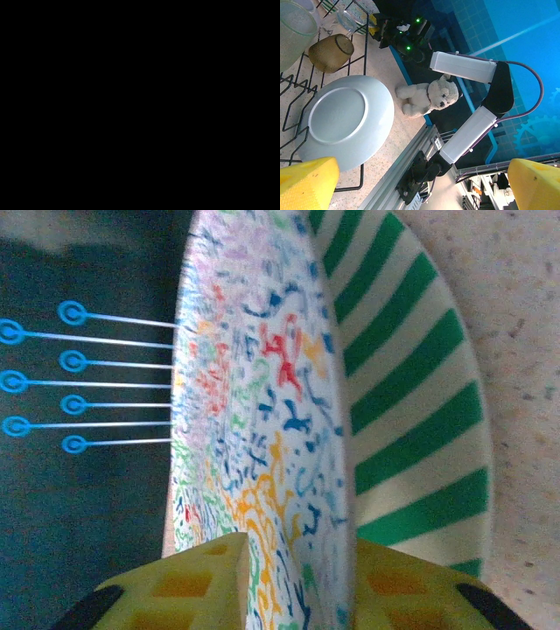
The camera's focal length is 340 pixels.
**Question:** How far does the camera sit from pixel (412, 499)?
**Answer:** approximately 10.4 cm

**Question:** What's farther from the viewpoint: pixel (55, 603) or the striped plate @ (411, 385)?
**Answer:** pixel (55, 603)

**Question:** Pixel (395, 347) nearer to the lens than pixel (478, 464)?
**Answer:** nope

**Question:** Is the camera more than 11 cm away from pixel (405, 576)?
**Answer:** nope

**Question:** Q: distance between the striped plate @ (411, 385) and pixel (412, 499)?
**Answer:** approximately 3.5 cm

